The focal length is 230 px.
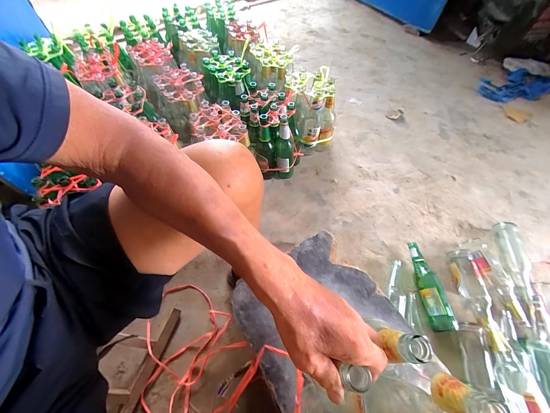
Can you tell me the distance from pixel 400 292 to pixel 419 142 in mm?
815

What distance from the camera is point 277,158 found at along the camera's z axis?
2.916ft

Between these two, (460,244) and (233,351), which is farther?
(460,244)

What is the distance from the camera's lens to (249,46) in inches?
40.23

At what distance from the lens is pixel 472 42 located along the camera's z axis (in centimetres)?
186.7

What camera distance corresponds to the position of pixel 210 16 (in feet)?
4.149

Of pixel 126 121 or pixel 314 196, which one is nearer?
pixel 126 121

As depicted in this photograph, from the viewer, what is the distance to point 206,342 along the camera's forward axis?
65.3 centimetres

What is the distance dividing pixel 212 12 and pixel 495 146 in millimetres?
1613

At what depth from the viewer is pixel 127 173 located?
0.808 feet

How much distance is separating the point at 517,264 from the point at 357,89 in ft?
3.683

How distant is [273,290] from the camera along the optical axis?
215 millimetres

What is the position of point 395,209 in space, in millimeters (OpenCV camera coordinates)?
(472, 12, 916)

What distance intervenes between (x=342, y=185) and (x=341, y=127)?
0.370 meters

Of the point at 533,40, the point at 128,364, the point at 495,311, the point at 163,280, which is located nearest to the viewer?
the point at 163,280

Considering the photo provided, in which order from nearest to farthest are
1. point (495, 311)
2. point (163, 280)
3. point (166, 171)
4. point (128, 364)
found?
1. point (166, 171)
2. point (163, 280)
3. point (128, 364)
4. point (495, 311)

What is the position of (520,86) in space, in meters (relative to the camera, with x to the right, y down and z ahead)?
(1.622, -0.792, 1.542)

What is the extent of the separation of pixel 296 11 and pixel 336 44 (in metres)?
0.610

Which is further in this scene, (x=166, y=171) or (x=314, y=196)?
(x=314, y=196)

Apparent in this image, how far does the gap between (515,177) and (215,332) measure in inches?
55.51

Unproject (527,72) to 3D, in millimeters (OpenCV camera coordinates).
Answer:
(1737, -917, 1605)

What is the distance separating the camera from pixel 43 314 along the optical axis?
27.9 centimetres

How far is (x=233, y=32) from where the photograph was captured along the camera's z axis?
1126 millimetres
